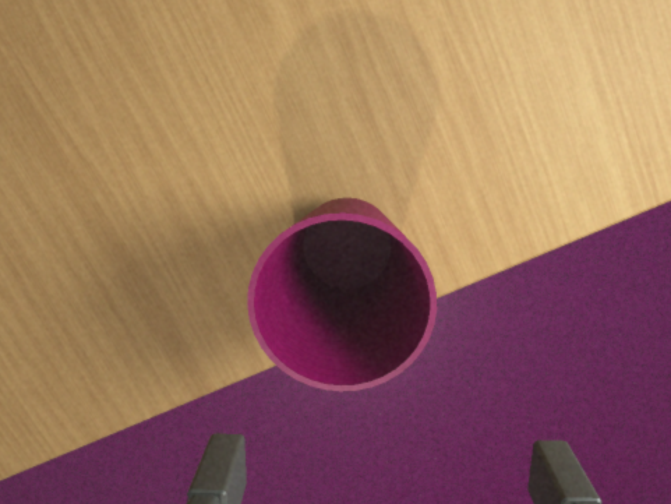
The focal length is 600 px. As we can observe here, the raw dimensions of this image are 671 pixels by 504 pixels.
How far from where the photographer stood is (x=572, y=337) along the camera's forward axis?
1.202m

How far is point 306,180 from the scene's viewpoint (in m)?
0.364

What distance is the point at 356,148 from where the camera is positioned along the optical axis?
0.358 meters

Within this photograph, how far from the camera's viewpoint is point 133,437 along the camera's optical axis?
1306 millimetres

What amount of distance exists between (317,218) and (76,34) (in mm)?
197

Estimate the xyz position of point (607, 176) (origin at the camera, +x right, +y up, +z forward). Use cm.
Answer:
(16.2, 4.5, 35.6)

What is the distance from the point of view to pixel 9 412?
0.416 metres

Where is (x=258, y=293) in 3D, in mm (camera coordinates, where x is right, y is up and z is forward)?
(-36, -19, 278)

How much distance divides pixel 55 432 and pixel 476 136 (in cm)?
34.6

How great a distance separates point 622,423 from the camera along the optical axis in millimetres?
1250

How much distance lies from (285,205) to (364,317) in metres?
0.086

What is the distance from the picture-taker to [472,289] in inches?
46.61

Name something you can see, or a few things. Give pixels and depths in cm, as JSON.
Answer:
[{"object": "cup", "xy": [342, 298], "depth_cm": 36.5}]

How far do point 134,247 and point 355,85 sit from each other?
0.169m

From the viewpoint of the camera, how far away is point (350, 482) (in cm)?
131.5
